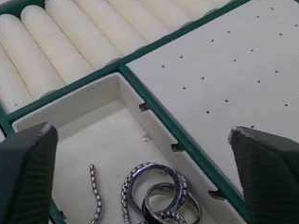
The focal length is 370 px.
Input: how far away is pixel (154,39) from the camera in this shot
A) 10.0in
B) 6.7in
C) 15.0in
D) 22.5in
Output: B)
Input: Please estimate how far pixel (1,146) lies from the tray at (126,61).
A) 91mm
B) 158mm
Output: A)
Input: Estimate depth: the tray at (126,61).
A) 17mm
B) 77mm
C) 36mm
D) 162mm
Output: D)
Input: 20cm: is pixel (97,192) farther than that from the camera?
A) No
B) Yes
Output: A)
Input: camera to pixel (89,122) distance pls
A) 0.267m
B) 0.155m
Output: B)
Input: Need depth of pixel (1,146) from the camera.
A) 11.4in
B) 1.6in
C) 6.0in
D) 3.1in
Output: D)
